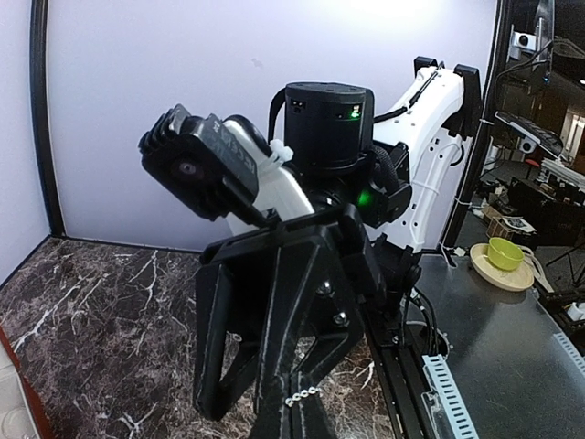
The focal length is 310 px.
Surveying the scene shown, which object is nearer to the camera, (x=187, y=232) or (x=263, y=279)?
(x=263, y=279)

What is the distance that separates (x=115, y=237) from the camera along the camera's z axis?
0.710 m

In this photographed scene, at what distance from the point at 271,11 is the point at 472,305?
2.349 ft

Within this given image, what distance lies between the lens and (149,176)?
64.2 cm

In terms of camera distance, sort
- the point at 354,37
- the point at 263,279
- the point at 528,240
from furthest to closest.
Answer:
the point at 528,240
the point at 354,37
the point at 263,279

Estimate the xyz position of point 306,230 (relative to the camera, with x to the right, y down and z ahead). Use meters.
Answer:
(0.010, 0.004, 0.151)

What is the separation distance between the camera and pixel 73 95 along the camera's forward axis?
0.548 metres

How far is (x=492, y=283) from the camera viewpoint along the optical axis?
2.117 feet

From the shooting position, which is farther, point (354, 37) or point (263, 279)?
point (354, 37)

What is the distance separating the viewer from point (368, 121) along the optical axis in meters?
0.218

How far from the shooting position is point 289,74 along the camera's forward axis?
0.555m

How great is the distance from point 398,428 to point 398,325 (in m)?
0.198

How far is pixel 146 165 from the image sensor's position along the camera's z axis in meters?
0.128

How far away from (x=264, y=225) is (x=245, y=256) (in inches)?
0.89

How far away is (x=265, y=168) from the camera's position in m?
0.160

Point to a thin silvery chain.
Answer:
[306,395]

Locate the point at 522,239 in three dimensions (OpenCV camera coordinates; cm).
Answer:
(232.0, 17.8, 245.9)

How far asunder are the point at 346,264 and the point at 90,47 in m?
0.680
